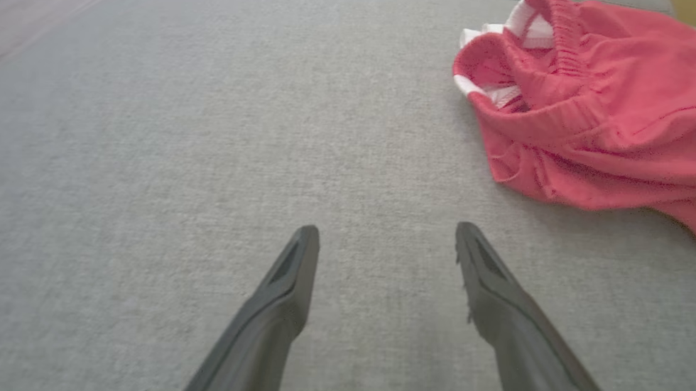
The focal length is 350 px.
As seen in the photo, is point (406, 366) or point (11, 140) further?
point (11, 140)

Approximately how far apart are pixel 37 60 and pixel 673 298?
1.279ft

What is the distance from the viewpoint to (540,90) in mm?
149

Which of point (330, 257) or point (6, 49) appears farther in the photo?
point (6, 49)

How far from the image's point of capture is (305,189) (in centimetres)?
16.2

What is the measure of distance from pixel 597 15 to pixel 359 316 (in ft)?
0.661

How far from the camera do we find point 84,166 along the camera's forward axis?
0.575 feet

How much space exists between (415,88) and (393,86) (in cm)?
1.3

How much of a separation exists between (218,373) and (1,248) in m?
0.149

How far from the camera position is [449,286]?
13.3 cm

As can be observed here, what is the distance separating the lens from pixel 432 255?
0.141m

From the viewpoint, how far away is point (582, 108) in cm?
12.4

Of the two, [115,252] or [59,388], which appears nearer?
[59,388]

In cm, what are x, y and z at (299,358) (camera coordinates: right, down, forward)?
(-1.7, 5.7, 12.1)

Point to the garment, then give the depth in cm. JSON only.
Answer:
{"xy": [642, 118], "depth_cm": 14.0}

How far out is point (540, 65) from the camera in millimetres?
168

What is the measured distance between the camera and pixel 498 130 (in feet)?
0.532

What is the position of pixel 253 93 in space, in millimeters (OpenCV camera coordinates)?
(-55, -59, 208)
